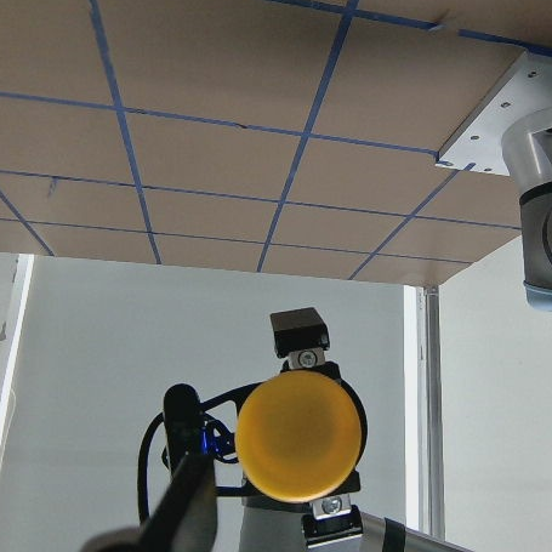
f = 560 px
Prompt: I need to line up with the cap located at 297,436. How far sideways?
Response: 2.6 cm to the left

